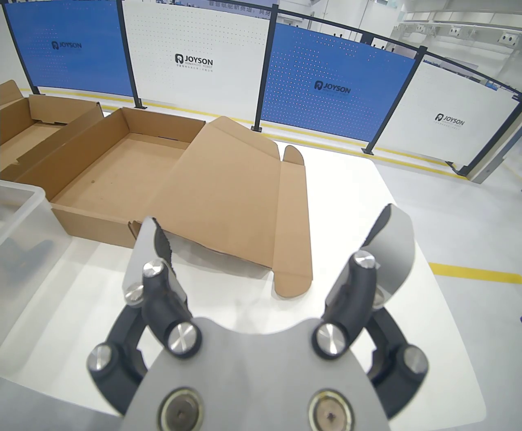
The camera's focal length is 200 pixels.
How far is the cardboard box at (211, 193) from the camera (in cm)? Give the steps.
Actual size ≈ 48.6 cm
Edges: (57, 149), (308, 222)
Size in the image = √((308 - 57)² + (222 - 149)²) = 261 px
Depth = focal length × actual size / size in the image = 200 × 48.6 / 261 = 37.2 cm
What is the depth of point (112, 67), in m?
2.08
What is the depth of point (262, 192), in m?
0.40
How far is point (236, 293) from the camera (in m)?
0.27
